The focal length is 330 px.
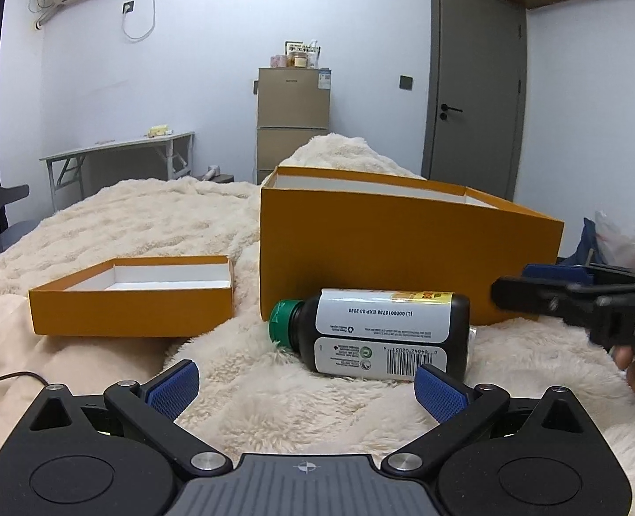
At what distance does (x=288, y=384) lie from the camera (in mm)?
158

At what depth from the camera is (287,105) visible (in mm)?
1451

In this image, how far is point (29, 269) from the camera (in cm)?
43.4

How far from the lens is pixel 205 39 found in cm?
153.1

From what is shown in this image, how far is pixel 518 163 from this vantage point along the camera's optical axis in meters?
1.867

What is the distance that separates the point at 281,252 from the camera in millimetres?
219

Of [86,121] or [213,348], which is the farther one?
[86,121]

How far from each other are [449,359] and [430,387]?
3.0 cm

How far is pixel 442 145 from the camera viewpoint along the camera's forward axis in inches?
71.89

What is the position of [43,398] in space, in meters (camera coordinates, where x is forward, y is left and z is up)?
(0.065, 0.080, -0.039)

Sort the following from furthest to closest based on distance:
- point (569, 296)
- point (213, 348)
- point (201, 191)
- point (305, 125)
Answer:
point (305, 125)
point (201, 191)
point (213, 348)
point (569, 296)

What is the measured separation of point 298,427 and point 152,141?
1658 mm

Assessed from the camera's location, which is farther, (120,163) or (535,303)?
(120,163)

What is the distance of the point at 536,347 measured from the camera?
0.632 feet

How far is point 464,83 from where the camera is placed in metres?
1.679

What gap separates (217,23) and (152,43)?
40.1 cm

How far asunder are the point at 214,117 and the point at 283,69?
0.552 meters

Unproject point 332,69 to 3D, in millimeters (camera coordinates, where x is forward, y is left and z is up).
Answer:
(1672, -97, 1080)

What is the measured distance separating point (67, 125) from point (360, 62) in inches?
72.60

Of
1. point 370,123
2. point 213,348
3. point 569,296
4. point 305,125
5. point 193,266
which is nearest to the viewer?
point 569,296

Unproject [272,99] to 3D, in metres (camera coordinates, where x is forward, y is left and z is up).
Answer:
(1.435, 0.202, 0.756)

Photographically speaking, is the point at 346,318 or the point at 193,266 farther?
the point at 193,266

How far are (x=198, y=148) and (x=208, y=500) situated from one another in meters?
1.969
